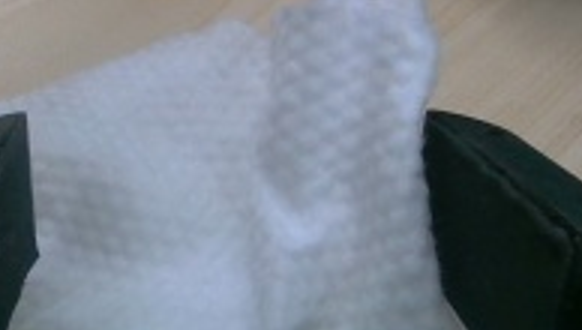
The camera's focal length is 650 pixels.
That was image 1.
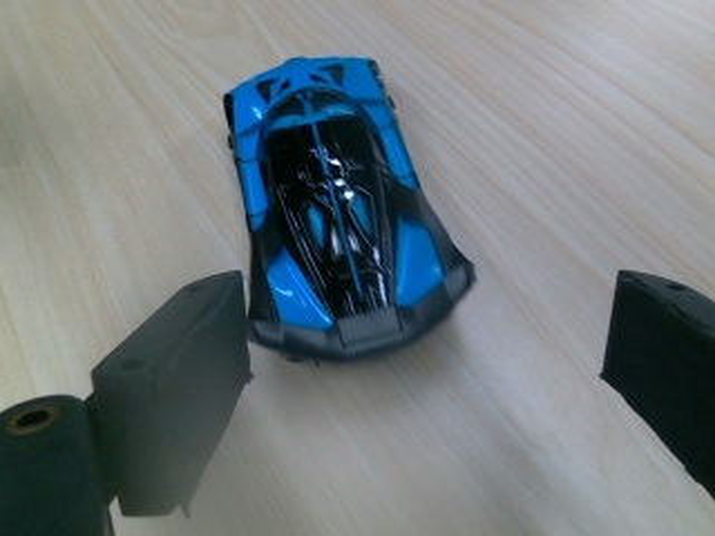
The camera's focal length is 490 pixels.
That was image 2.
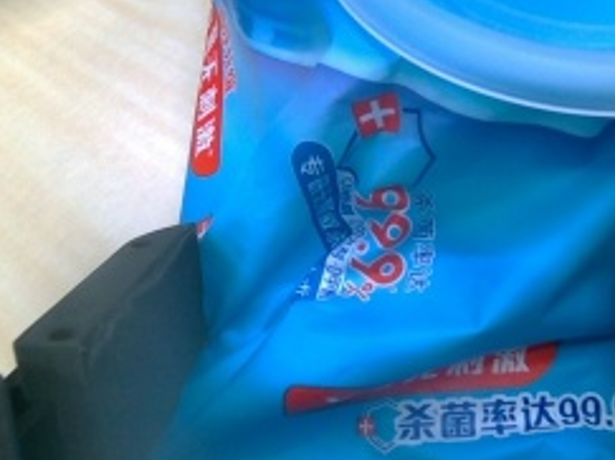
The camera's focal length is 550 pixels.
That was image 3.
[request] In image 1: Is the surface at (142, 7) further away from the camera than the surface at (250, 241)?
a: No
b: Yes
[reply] b
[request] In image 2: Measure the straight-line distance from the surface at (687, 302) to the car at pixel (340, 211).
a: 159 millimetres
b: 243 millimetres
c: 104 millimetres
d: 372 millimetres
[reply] c
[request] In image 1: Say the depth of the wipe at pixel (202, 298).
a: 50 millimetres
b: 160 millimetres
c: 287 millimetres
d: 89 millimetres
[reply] d
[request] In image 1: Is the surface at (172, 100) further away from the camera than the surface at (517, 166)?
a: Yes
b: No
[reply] a
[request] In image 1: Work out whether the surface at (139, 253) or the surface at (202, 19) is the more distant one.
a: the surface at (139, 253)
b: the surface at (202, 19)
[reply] b
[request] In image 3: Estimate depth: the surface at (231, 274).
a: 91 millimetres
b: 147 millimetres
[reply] a
